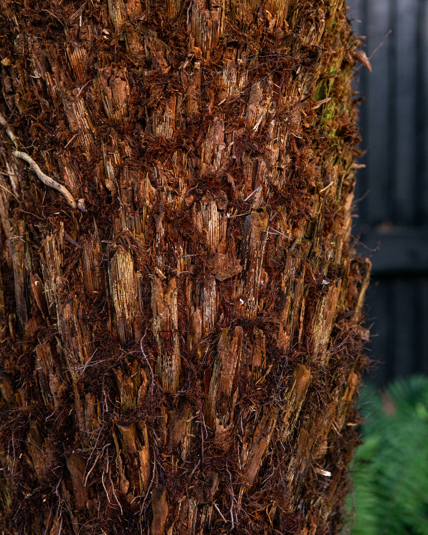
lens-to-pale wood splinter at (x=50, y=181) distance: 42 centimeters
